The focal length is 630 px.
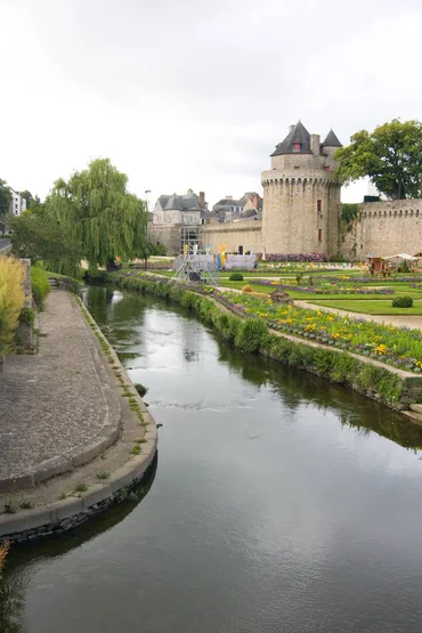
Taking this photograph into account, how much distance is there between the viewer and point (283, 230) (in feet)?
200

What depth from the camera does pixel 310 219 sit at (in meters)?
60.6

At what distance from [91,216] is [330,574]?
39301mm

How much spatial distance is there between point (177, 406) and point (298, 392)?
115 inches

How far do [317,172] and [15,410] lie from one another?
53.9m

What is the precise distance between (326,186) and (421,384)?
51521 millimetres

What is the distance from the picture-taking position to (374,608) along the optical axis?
19.9 ft

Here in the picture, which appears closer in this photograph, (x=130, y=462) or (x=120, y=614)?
(x=120, y=614)

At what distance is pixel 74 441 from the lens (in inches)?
331

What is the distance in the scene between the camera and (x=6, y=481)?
703cm

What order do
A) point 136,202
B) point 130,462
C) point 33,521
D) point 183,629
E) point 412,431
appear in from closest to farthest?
point 183,629, point 33,521, point 130,462, point 412,431, point 136,202

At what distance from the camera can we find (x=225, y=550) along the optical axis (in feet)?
22.9

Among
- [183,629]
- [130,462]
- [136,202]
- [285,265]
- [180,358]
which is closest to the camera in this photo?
[183,629]

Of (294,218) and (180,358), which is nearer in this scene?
(180,358)

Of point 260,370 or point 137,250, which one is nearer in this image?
point 260,370

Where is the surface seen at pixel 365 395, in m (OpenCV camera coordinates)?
(3.29, 1.67, 13.45)

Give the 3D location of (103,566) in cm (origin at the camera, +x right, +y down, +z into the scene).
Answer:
(-112, 260, 657)

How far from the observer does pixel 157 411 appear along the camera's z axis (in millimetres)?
12407

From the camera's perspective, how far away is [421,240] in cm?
5536

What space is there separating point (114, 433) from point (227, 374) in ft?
24.0

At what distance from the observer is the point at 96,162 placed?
44.8 metres

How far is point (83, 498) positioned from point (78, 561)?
28.3 inches

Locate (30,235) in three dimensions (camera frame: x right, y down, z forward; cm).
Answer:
(-993, -445, 3444)
